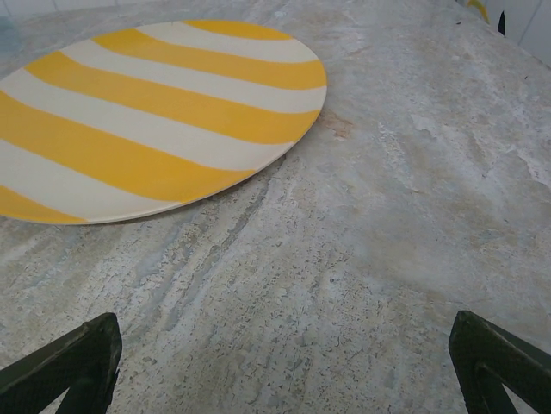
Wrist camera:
Could you estimate how far the plate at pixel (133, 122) is from the camera (mm)?
Around 226 mm
Which direction along the image's vertical axis must the gripper shift to point at the plate?
Up
Looking at this frame, should the TCP go left to align with the plate? Return a boolean.
True
